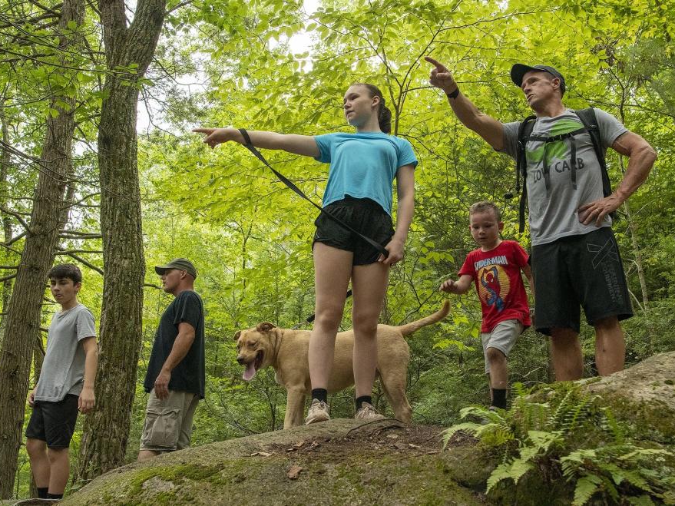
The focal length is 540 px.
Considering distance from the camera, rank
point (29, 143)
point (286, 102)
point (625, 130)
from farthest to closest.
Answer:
point (29, 143), point (286, 102), point (625, 130)

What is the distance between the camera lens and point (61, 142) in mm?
9509

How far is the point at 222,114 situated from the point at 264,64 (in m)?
3.71

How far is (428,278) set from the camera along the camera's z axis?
10410mm

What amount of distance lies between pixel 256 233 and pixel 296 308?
5.55m

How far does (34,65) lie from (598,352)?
5885 millimetres

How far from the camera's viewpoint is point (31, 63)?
5991 millimetres

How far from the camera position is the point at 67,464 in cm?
498

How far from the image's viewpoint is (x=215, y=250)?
18.6 meters

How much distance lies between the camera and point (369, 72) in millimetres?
7694

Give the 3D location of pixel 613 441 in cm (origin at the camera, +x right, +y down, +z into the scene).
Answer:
(113, 77, 223)

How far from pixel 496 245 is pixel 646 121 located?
30.4 feet

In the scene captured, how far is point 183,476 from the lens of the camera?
281cm

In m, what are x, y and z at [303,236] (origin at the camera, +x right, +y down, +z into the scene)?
(-0.57, -0.29, 9.24)

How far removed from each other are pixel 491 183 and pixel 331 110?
116 inches

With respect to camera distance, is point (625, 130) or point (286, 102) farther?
point (286, 102)

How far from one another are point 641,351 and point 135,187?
22.1ft

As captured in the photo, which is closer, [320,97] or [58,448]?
[58,448]

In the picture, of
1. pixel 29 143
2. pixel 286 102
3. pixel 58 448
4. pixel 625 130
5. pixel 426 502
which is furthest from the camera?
pixel 29 143

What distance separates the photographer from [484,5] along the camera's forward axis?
7.02 meters

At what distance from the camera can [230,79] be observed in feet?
27.0

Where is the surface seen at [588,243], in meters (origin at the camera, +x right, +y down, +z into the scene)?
(1.53, -0.06, 3.33)

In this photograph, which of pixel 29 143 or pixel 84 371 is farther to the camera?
pixel 29 143
